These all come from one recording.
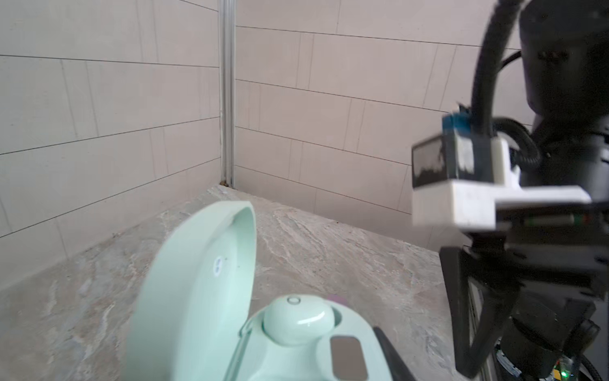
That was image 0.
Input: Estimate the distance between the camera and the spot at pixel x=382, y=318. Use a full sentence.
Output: The scene depth at the spot at pixel x=382, y=318 is 46.9 centimeters.
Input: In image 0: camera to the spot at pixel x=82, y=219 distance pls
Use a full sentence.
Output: The spot at pixel x=82, y=219 lies at roughly 55.8 centimeters from the camera.
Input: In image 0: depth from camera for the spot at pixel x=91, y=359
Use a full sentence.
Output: The scene depth at the spot at pixel x=91, y=359 is 37.1 centimeters.
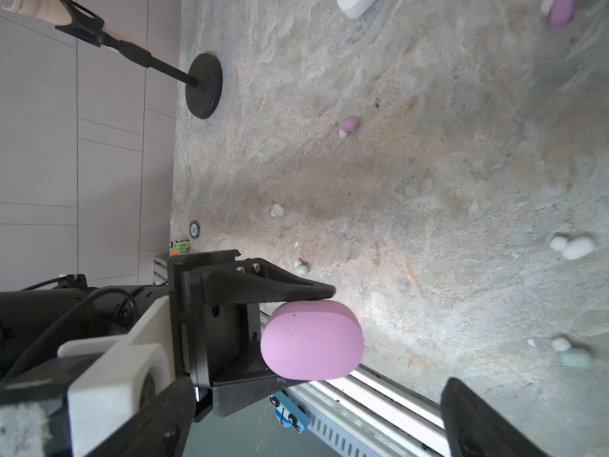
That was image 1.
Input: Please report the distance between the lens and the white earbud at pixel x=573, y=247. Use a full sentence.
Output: From the viewpoint of this photo, the white earbud at pixel x=573, y=247 is 21.0 centimeters away.
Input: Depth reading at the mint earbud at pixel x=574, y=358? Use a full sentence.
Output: The image puts the mint earbud at pixel x=574, y=358 at a depth of 20.7 centimeters.
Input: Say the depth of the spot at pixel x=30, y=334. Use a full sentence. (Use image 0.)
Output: Along the camera's viewing axis, the spot at pixel x=30, y=334 is 39.4 centimeters out.
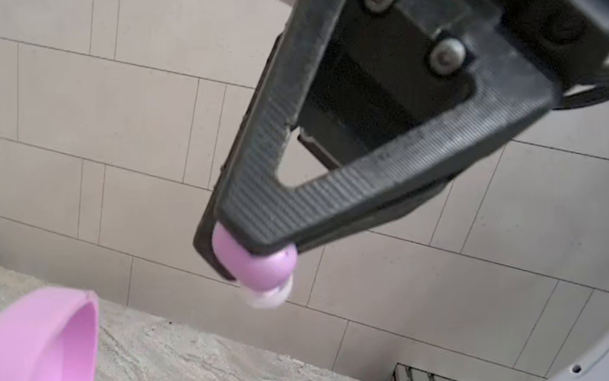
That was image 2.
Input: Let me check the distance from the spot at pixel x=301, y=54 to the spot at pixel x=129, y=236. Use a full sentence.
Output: From the spot at pixel x=301, y=54 to the spot at pixel x=129, y=236 it is 65.0 centimeters.
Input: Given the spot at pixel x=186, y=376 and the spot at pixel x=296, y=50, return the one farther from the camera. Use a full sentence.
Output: Out of the spot at pixel x=186, y=376 and the spot at pixel x=296, y=50, the one further from the camera is the spot at pixel x=186, y=376.
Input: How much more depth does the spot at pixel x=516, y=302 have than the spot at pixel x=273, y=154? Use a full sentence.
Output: The range offset of the spot at pixel x=516, y=302 beyond the spot at pixel x=273, y=154 is 58.1 centimeters.
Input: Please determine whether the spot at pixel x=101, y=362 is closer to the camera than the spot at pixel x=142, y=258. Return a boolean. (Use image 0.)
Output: true
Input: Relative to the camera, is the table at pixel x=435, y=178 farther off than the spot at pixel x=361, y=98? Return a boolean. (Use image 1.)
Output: false
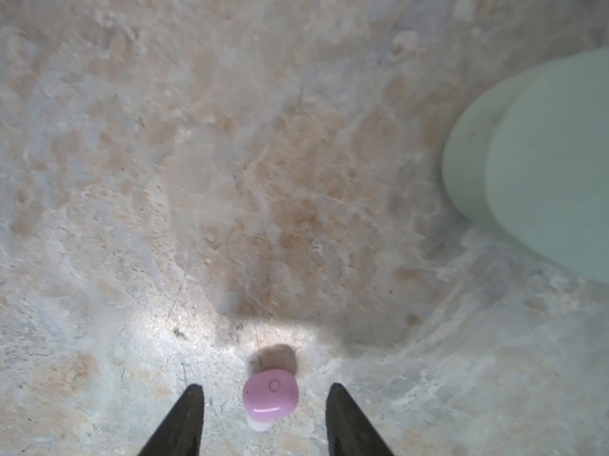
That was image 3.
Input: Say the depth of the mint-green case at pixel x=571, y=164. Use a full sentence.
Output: Seen from the camera, the mint-green case at pixel x=571, y=164 lies at a depth of 7.4 centimeters.
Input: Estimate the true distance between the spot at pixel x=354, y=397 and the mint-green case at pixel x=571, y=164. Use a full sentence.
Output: The estimated distance from the mint-green case at pixel x=571, y=164 to the spot at pixel x=354, y=397 is 9.7 centimeters.
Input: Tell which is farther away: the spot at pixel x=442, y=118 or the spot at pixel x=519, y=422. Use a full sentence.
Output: Of the spot at pixel x=442, y=118 and the spot at pixel x=519, y=422, the one farther from the camera is the spot at pixel x=519, y=422.
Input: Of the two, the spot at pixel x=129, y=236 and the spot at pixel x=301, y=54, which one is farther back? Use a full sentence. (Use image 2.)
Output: Ranking the spot at pixel x=129, y=236 and the spot at pixel x=301, y=54 by depth, the farther comes out as the spot at pixel x=129, y=236.
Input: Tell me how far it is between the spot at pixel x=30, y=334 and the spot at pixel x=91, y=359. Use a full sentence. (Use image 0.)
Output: Measured point to point, the spot at pixel x=30, y=334 and the spot at pixel x=91, y=359 are 10.7 centimeters apart.
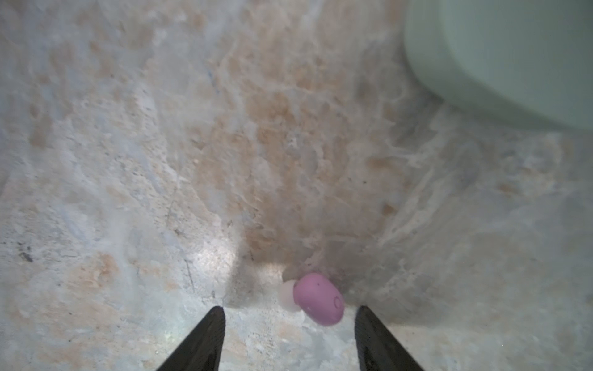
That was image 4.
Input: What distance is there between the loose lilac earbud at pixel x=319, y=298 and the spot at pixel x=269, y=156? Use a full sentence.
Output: The straight-line distance between the loose lilac earbud at pixel x=319, y=298 and the spot at pixel x=269, y=156 is 5.6 centimeters.
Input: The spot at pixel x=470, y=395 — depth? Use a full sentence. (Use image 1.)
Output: The depth of the spot at pixel x=470, y=395 is 7.6 centimeters.
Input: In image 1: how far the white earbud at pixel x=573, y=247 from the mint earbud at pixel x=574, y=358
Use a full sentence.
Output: The white earbud at pixel x=573, y=247 and the mint earbud at pixel x=574, y=358 are 8.9 centimeters apart.
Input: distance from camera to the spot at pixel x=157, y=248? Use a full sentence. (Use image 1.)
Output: The image puts the spot at pixel x=157, y=248 at a depth of 74.0 centimeters.
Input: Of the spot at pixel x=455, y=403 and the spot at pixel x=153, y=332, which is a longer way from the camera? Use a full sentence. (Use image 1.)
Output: Of the two, the spot at pixel x=455, y=403 and the spot at pixel x=153, y=332, the farther is the spot at pixel x=153, y=332.
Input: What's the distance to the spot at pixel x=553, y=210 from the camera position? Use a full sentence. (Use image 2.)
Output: Seen from the camera, the spot at pixel x=553, y=210 lies at a depth of 67.1 centimeters.
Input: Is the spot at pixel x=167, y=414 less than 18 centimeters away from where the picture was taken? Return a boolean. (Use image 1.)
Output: true
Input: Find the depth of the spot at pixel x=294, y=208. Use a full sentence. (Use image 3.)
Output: Measured from the camera, the spot at pixel x=294, y=208 is 9.4 centimeters away.
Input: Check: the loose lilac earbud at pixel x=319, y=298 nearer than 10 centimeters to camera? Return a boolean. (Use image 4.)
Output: true
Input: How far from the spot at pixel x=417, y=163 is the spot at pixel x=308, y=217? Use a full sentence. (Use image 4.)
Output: The spot at pixel x=417, y=163 lies at a distance from the spot at pixel x=308, y=217 of about 4.4 centimeters.
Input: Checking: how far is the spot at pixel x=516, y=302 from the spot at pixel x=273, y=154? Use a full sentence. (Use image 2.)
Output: Taking depth into account, the spot at pixel x=516, y=302 and the spot at pixel x=273, y=154 are 65.5 centimeters apart.
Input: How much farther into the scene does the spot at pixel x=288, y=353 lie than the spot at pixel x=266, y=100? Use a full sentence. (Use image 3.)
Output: Along the optical axis, the spot at pixel x=288, y=353 is offset behind the spot at pixel x=266, y=100 by 2.3 centimeters.
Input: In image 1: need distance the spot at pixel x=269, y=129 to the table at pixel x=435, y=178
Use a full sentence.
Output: The segment joining the spot at pixel x=269, y=129 and the table at pixel x=435, y=178 has a length of 28.5 centimeters.
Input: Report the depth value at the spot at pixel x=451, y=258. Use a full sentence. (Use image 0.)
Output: The spot at pixel x=451, y=258 appears at a camera distance of 20.4 centimeters.
